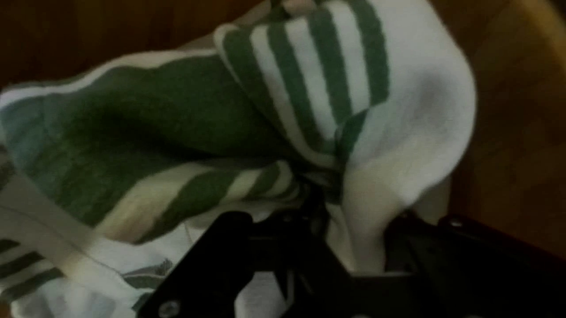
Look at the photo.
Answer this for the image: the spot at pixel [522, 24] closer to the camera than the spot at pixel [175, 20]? yes
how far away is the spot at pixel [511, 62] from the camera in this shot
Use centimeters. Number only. 12.0
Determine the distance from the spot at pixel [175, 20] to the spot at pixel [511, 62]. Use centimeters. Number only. 16.0
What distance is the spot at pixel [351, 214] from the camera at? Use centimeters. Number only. 12.5
